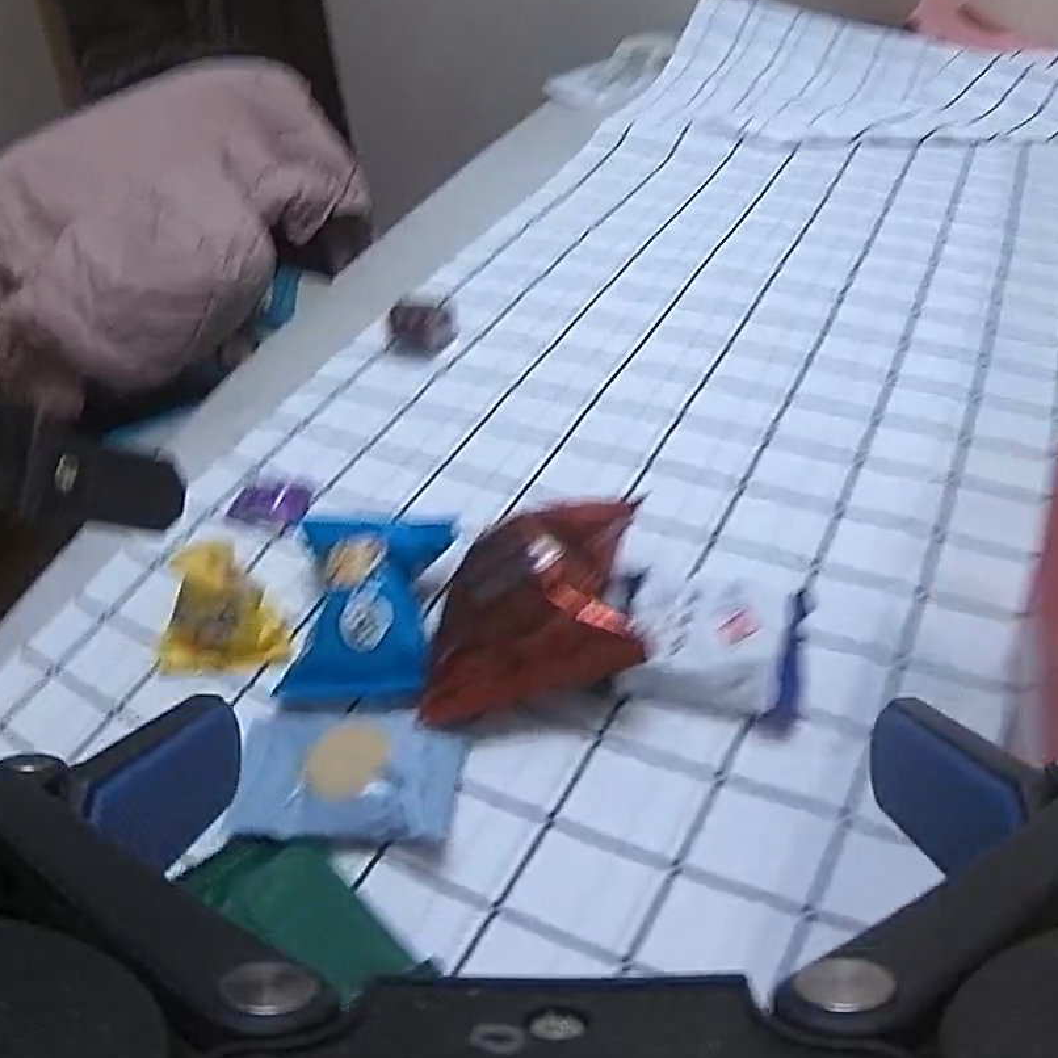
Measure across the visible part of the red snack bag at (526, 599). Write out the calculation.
Physical size ≈ 6.9 cm
Edge pixels: (520, 513), (533, 696)
Apparent size = √((533 - 520)² + (696 - 513)²) = 183 px
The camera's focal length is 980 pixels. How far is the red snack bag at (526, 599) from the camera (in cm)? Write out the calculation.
Depth = focal length × physical size / apparent size = 980 × 6.9 / 183 = 37.0 cm
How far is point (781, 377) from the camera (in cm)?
51.8
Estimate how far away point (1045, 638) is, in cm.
29.2
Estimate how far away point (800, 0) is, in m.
1.073
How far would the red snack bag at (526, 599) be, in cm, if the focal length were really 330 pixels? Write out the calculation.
Depth = focal length × physical size / apparent size = 330 × 6.9 / 183 = 12.4 cm
